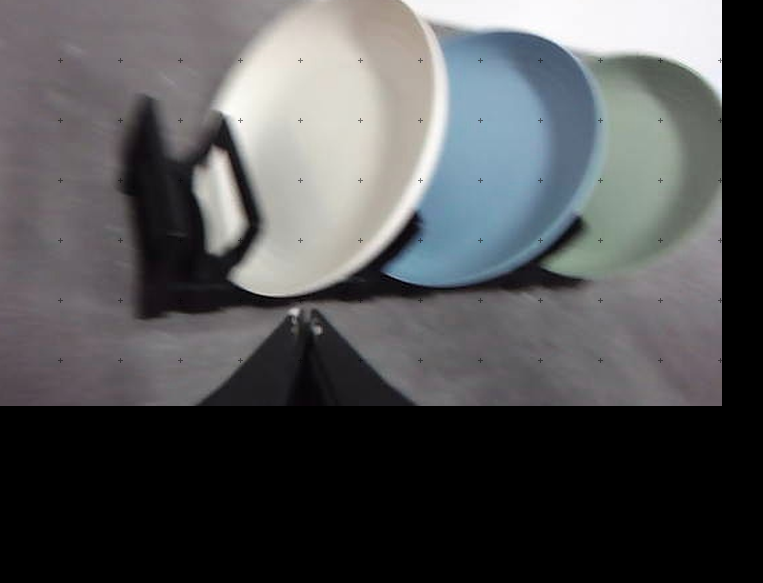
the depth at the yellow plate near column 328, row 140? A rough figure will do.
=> Approximately 16 inches.
